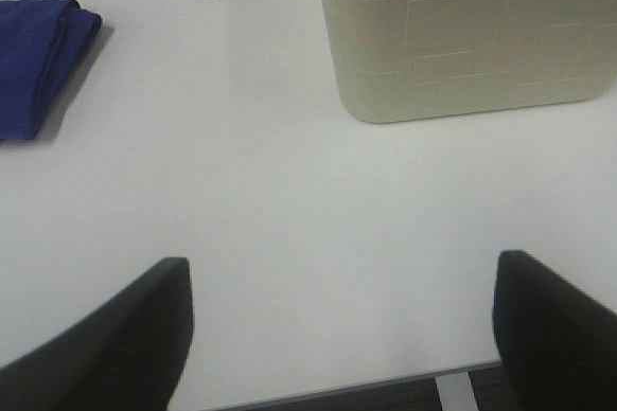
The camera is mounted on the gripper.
[request] In the direction the gripper is pointing, how far off is the towel near (46,32) in centimeters? Answer in JSON.
[reply] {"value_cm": 31}
[request] Gripper needs to face the towel near (46,32). What's the shift across and up/down in centimeters? Answer in JSON. Use signs: + is right and up.
[reply] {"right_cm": -21, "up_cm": 1}
